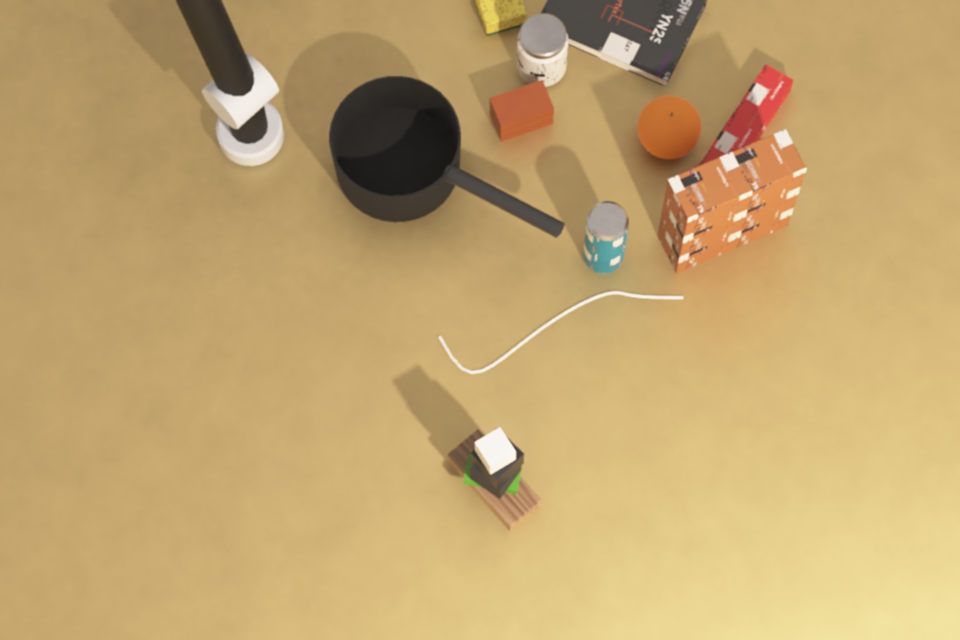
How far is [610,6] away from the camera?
10.860ft

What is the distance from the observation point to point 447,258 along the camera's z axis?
322.0cm

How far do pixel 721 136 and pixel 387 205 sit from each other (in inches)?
17.67

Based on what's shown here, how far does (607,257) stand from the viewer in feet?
10.328

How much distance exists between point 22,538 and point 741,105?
108.5 cm

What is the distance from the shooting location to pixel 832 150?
326.6cm

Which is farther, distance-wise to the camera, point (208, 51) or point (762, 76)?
point (762, 76)

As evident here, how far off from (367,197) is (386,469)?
350 millimetres

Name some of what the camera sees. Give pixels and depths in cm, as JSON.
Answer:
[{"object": "can", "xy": [605, 237], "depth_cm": 308.7}, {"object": "pot", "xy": [409, 154], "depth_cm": 326.2}]

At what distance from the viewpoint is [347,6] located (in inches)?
131.27

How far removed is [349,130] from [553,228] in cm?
34.4

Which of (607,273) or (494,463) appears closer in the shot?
(494,463)

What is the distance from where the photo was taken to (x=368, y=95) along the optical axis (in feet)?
10.589

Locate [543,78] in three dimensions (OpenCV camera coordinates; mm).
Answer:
(84, -319, 3263)

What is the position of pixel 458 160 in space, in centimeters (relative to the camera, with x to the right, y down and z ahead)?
(-2.8, -20.6, 319.4)

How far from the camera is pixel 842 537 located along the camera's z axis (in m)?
3.101

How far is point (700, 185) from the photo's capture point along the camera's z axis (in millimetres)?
3032
